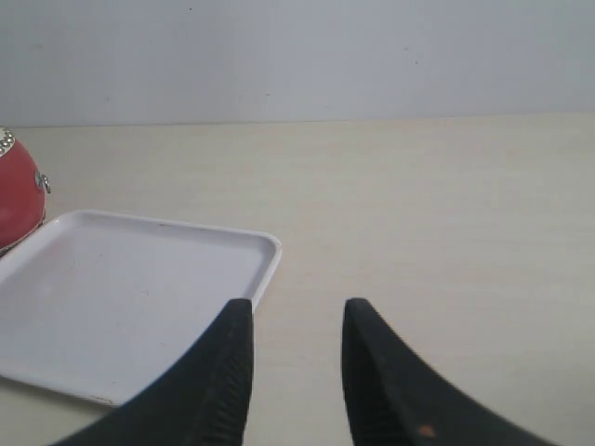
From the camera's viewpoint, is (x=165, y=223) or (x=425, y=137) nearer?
(x=165, y=223)

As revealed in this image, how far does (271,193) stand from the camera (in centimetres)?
52.1

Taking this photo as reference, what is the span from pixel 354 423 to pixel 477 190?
438 mm

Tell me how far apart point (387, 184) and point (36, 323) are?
1.201 ft

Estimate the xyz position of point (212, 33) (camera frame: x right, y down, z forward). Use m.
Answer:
(-0.113, -0.233, 0.626)

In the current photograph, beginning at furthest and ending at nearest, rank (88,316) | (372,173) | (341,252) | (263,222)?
1. (372,173)
2. (263,222)
3. (341,252)
4. (88,316)

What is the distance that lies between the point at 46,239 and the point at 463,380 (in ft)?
1.338

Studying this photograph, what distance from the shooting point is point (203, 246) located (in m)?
0.446

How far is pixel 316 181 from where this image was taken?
1.765 feet

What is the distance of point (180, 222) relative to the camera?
0.478 metres

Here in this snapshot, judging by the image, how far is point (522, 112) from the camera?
0.641m

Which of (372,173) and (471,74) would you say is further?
(471,74)

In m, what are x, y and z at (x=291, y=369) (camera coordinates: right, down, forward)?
(-0.003, 0.116, 0.324)

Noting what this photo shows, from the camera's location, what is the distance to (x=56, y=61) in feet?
2.241

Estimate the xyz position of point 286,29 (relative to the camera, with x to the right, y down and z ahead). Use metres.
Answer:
(-0.012, -0.233, 0.610)

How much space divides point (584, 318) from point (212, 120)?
0.540 m

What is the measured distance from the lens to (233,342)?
92mm

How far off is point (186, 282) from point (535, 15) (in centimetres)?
51.5

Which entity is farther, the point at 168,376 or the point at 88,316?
the point at 88,316

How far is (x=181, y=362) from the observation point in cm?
8.4

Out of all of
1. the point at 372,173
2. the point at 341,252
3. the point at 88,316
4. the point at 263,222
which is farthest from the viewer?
the point at 372,173

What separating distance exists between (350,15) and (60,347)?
0.492 meters

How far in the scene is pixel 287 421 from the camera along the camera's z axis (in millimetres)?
292
